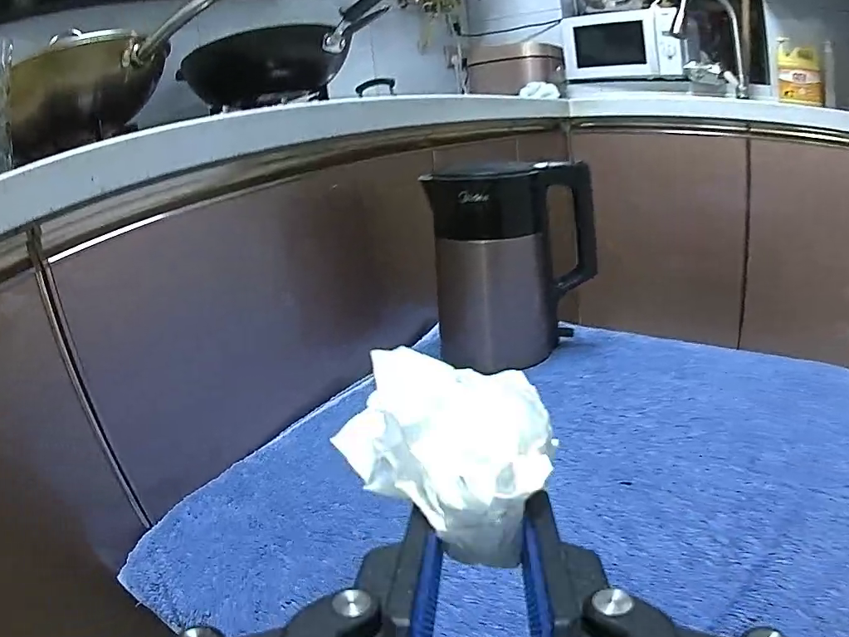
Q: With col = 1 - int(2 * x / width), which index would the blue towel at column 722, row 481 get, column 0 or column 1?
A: Column 0
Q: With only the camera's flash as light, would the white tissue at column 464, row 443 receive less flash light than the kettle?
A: No
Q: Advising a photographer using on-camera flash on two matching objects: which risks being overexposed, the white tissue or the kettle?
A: The white tissue
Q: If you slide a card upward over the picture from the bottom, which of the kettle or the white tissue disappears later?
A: The kettle
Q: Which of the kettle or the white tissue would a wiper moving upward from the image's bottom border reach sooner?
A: The white tissue
